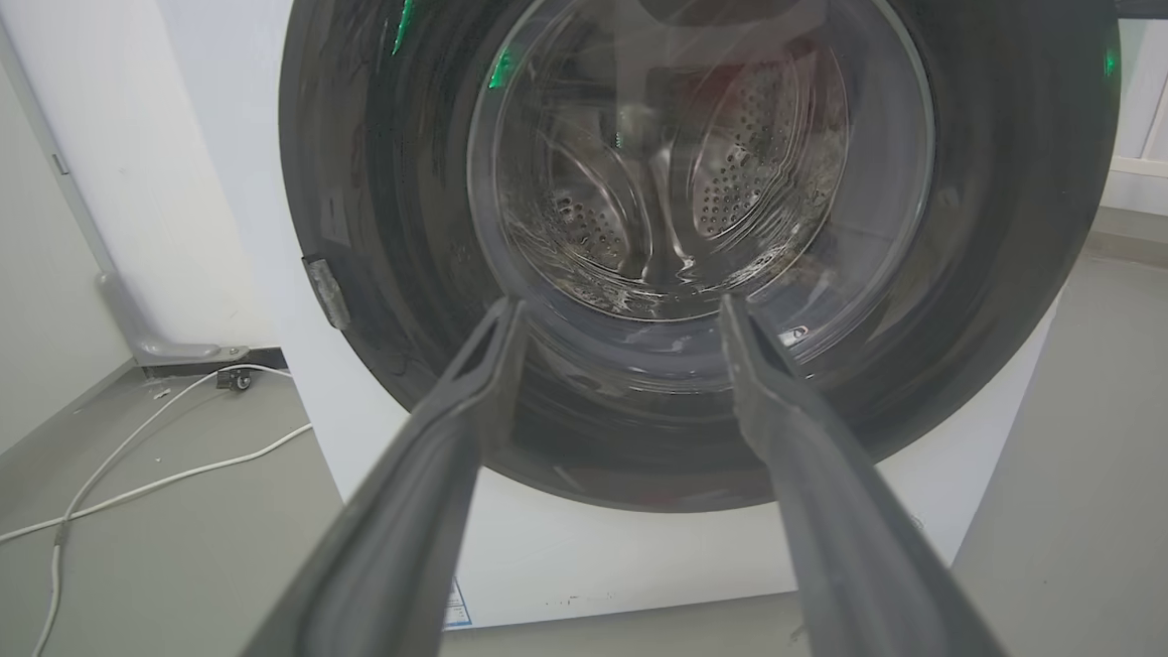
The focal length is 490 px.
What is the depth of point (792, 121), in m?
0.37
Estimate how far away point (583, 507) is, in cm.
44.4
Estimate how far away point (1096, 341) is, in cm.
96.6
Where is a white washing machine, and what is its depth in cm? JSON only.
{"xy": [416, 79], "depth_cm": 27.4}
